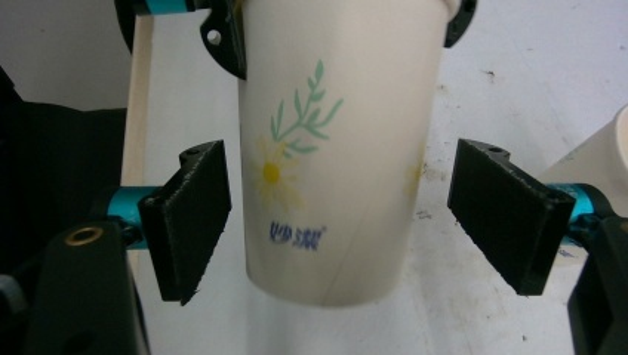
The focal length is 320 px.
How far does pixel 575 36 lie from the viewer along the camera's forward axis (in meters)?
0.30

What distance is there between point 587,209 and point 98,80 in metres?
1.12

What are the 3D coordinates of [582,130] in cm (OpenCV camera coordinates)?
(20.8, -3.6, 24.7)

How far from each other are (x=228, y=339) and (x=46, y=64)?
1.12 m

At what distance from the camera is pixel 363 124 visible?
7.1cm

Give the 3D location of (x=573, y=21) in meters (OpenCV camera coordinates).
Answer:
(0.251, -0.150, 0.309)

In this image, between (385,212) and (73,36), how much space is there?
124.4cm

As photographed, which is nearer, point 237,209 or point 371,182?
point 371,182

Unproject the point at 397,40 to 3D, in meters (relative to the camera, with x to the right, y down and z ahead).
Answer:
(0.020, -0.032, 0.075)

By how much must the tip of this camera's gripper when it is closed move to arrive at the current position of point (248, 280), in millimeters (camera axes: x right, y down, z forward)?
(-43, 47, 55)

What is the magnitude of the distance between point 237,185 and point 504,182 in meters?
0.15

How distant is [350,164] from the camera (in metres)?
0.07

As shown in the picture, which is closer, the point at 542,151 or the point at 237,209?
the point at 237,209

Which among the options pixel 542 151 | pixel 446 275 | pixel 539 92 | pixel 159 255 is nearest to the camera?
pixel 159 255

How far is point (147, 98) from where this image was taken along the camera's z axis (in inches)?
8.20

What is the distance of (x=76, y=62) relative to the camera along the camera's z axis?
3.059 feet

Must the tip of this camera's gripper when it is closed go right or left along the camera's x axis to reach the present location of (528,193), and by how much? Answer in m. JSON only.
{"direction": "right", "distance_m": 0.036}

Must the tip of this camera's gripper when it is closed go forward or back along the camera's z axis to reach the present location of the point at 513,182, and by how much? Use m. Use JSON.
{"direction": "back", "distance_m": 0.041}

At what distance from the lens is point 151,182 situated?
18.3 centimetres

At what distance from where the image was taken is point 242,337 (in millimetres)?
156

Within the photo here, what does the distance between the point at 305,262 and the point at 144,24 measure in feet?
0.78

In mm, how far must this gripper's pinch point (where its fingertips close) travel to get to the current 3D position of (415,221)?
100

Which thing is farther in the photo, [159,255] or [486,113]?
[486,113]

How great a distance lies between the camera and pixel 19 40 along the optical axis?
93.5 centimetres

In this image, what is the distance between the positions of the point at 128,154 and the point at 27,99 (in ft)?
3.16

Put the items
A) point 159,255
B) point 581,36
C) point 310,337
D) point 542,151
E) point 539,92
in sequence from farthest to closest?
point 581,36
point 539,92
point 542,151
point 310,337
point 159,255

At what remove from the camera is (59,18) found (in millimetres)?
989
